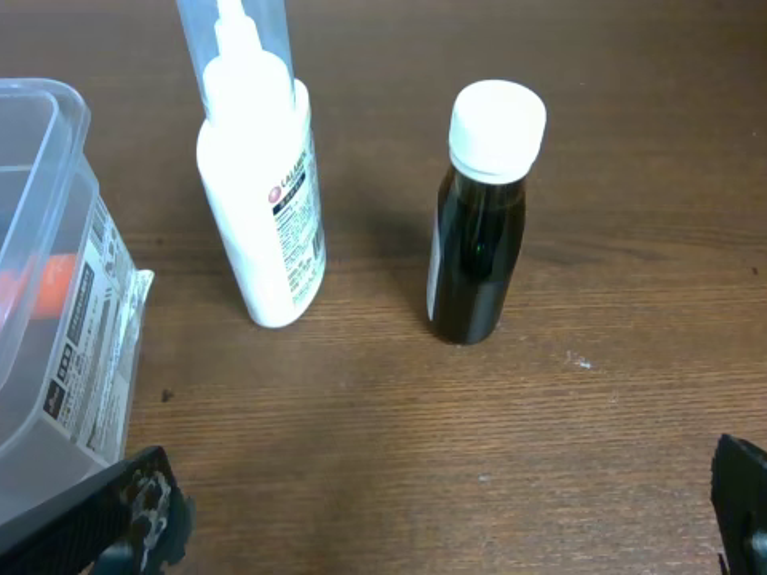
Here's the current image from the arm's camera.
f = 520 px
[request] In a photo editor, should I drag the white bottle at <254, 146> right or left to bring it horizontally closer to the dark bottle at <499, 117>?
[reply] Right
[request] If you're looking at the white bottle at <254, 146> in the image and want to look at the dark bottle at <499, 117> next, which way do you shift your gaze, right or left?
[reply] Right
